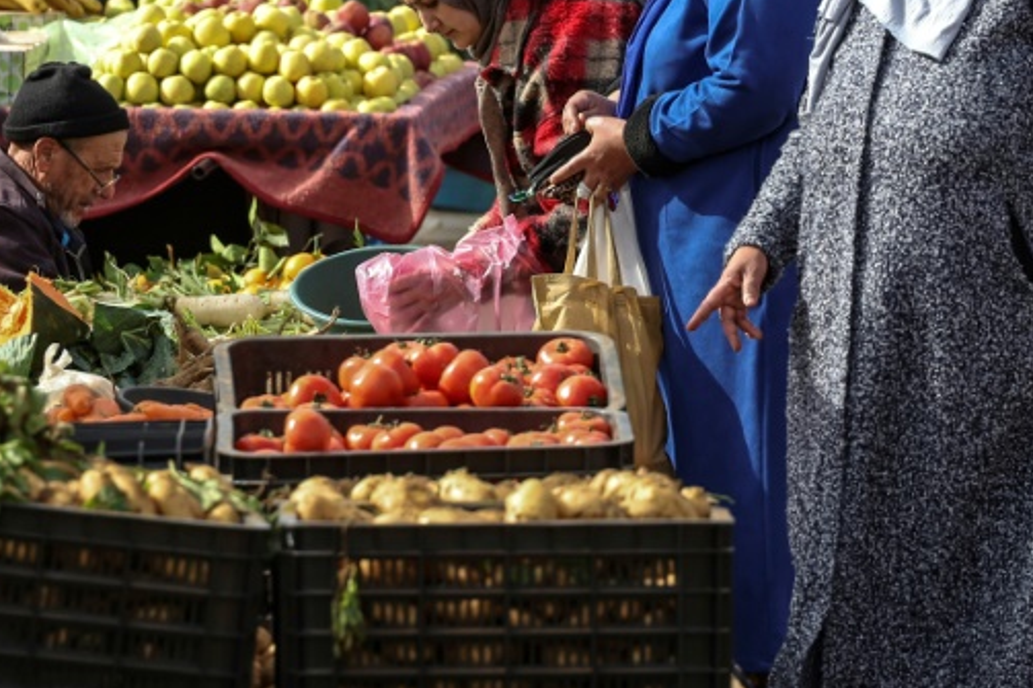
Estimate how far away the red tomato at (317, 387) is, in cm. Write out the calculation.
Endpoints: (284, 395), (343, 395)
Actual size: about 10.6 cm
Size in the image = 343 - 284 = 59 px
Focal length: about 5390 px
Depth = focal length * actual size / size in the image = 5390 * 10.6 / 59 = 968.4 cm
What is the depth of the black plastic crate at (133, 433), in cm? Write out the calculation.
Endpoints: (70, 424), (211, 424)
Actual size: about 25.5 cm
Size in the image = 211 - 70 = 141 px
Depth = focal length * actual size / size in the image = 5390 * 25.5 / 141 = 974.8 cm
